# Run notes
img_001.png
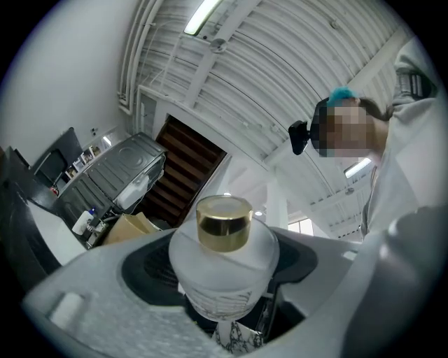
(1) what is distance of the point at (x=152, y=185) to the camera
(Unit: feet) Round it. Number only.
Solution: 5
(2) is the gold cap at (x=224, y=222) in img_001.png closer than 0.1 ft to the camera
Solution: No.
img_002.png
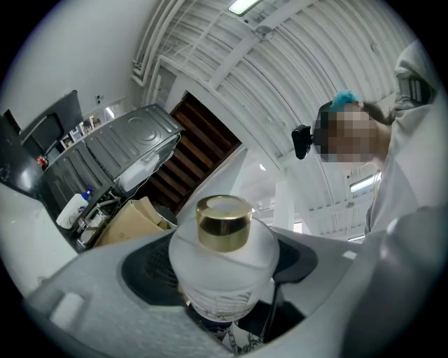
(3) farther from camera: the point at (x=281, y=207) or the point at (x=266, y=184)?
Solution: point at (x=266, y=184)
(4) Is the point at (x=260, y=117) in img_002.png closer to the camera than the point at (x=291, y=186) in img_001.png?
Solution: Yes.
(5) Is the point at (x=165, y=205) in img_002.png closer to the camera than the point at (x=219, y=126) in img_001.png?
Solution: No.
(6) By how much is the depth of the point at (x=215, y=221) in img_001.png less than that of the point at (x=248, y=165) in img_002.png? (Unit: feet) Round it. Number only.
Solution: 5
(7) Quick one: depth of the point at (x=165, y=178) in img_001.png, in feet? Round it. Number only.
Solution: 7
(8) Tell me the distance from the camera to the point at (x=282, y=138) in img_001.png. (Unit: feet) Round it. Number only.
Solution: 5
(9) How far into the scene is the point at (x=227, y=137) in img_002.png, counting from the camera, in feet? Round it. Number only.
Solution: 6
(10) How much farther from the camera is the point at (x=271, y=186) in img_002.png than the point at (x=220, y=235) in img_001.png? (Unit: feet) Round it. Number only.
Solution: 7
